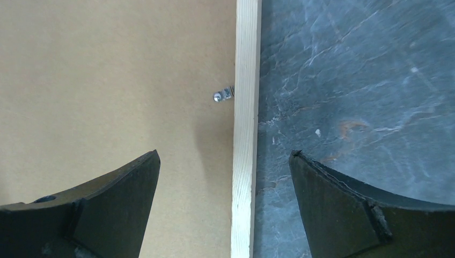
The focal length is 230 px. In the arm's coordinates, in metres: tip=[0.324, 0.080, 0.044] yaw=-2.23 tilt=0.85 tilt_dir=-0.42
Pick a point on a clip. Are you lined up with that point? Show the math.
Clip: pixel (224, 95)
Spot straight below the gripper: (233, 149)
Offset right in the picture ~ -0.010 m
Offset up in the picture ~ 0.042 m
Picture right, in the arm's axes = (cos(yaw), sin(yaw)) = (cos(-2.23), sin(-2.23)) = (-0.612, -0.790)
Picture up, in the arm's axes = (-sin(yaw), cos(yaw)) = (0.790, -0.612)
Move = offset right * picture right + offset up * picture up = -0.010 * (-0.612, -0.790) + 0.042 * (0.790, -0.612) = (0.039, -0.018) m
Goal = tip + move = (0.324, 0.080) + (0.039, -0.018) = (0.363, 0.062) m
Distance to move = sqrt(0.039**2 + (-0.018)**2) = 0.043 m
Lined up (within 0.02 m)? 0.043 >= 0.02, so no
